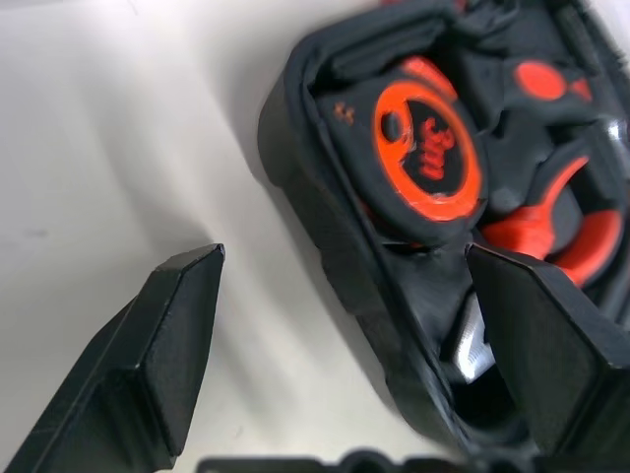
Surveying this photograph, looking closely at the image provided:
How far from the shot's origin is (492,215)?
0.467 ft

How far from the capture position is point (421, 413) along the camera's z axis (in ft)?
0.349

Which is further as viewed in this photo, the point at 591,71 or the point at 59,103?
the point at 591,71

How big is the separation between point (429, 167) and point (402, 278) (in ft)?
0.115

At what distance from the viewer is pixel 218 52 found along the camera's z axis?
4.60 inches

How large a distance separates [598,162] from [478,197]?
93 mm

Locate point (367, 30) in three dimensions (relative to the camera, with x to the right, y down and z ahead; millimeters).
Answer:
(16, -63, 117)

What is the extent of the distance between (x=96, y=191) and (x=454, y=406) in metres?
0.106

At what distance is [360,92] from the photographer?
10.9 centimetres

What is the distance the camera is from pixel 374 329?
0.359ft

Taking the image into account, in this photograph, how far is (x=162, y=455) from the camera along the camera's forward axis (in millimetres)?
68

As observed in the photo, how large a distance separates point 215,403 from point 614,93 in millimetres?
233

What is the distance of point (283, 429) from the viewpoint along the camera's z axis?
0.339ft

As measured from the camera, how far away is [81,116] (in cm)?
9.7

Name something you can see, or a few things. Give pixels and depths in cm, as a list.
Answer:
- tape measure [426, 158]: 11.6 cm

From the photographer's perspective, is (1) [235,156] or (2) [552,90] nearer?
(1) [235,156]

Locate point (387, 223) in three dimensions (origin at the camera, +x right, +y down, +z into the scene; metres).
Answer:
(0.020, -0.004, 0.106)
